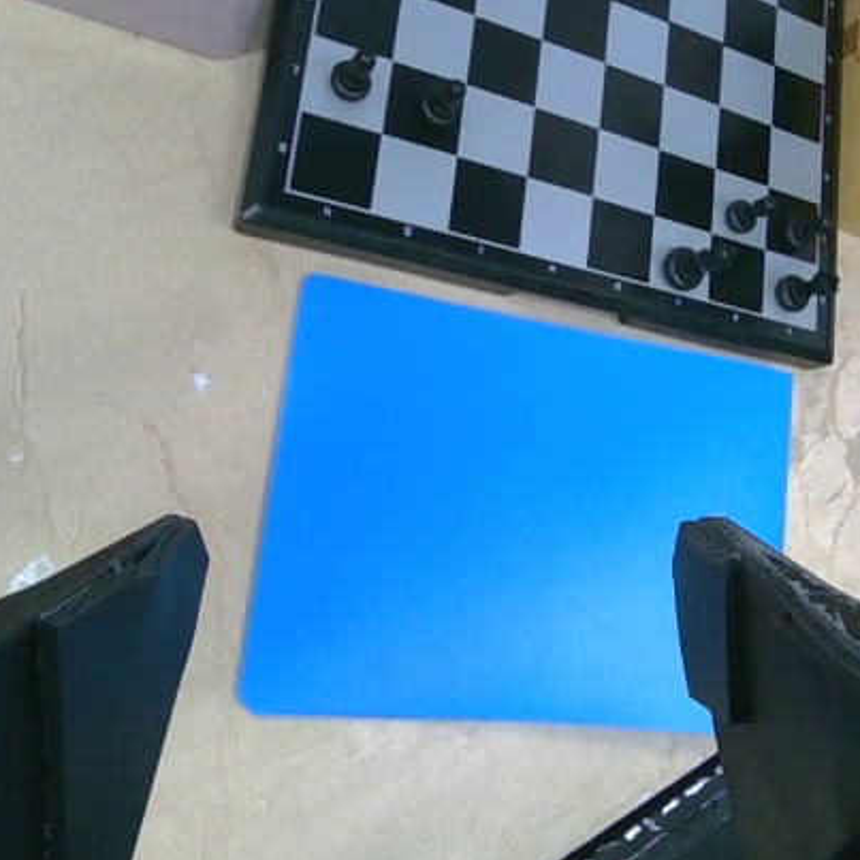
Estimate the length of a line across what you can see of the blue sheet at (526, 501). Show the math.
Actual span ≈ 15.8 cm
Endpoints: (492, 719), (555, 327)
Span in pixels = √((555 − 492)² + (719 − 327)²) = 397 px
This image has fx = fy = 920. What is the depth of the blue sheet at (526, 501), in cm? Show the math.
Distance = focal length × actual span / span in pixels = 920 × 15.8 / 397 = 36.6 cm
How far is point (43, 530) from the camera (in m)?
0.300
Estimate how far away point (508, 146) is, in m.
0.376
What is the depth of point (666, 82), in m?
0.416
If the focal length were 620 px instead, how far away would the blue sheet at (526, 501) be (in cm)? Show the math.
Distance = focal length × actual span / span in pixels = 620 × 15.8 / 397 = 24.7 cm
